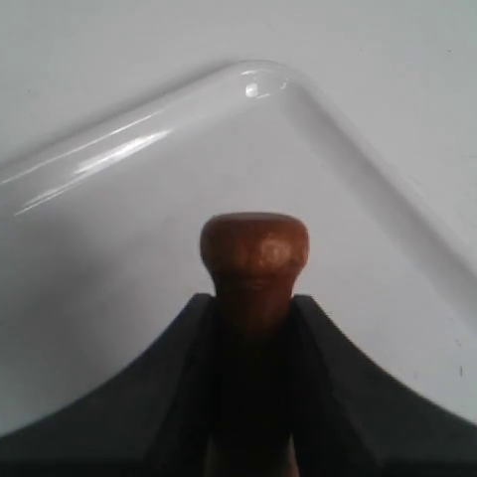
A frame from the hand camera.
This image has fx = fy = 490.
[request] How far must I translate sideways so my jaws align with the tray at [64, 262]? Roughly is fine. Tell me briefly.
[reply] Roughly 69 millimetres left.
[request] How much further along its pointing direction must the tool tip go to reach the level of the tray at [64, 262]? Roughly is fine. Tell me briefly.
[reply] About 68 millimetres.
